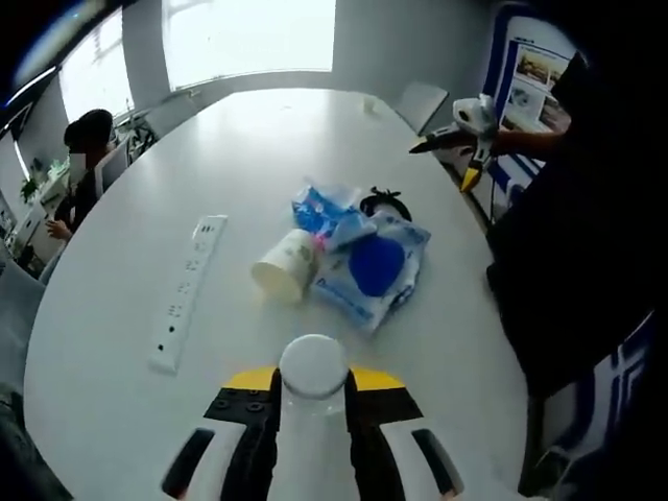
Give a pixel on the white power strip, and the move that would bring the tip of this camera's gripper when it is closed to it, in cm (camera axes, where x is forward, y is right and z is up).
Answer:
(188, 292), offset (20.2, -23.3, 0.1)

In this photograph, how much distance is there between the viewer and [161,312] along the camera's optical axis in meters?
0.303

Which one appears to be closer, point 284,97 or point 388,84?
point 284,97

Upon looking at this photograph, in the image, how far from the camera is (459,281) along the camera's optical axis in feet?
1.131

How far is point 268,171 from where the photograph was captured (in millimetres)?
517

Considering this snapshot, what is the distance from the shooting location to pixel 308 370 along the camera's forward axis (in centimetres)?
9.8

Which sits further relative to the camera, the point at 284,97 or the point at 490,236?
the point at 284,97

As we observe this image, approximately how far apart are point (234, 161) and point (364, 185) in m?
0.383

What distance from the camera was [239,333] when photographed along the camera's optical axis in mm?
294

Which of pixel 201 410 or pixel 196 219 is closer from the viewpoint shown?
pixel 201 410

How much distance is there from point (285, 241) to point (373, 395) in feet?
0.819

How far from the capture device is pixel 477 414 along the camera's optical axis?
0.214m

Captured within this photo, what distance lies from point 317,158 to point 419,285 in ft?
1.391

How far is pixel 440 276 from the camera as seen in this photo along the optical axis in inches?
13.80

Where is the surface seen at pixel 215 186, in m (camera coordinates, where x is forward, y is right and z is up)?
(0.491, -0.281, 0.198)

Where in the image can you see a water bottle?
(312,367)

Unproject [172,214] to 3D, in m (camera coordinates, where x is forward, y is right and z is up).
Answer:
(0.439, -0.375, 0.121)

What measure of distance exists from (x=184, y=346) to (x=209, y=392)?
0.085m

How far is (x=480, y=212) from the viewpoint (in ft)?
5.537
